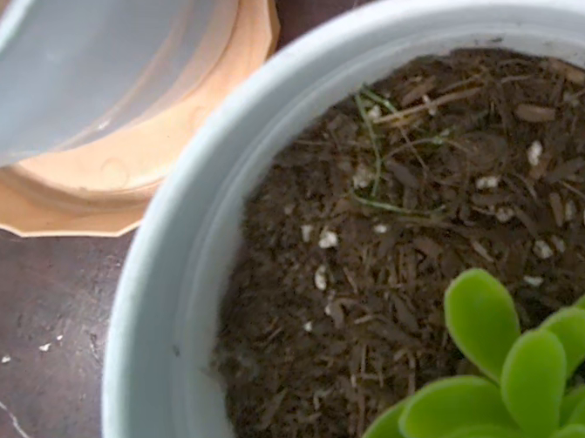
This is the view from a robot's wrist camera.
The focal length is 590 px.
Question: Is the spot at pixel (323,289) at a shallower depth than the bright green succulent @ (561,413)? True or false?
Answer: False.

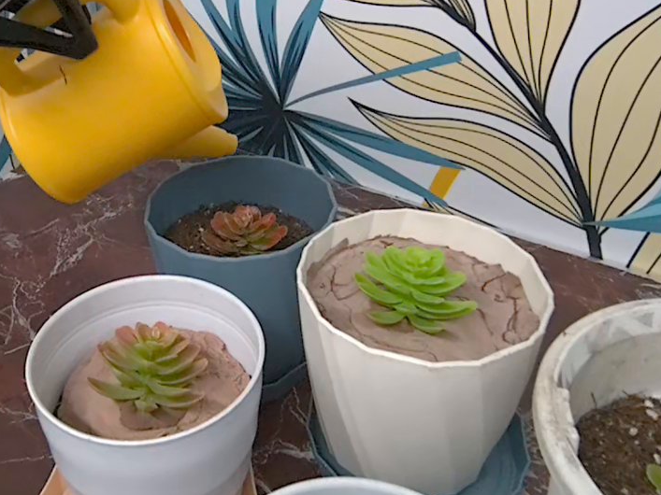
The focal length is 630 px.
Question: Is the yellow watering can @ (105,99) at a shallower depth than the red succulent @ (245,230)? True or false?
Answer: True.

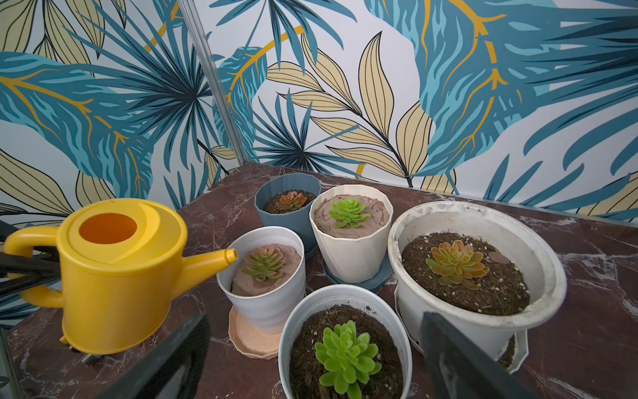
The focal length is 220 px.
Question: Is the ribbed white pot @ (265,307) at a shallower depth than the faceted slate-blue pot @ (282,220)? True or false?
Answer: True.

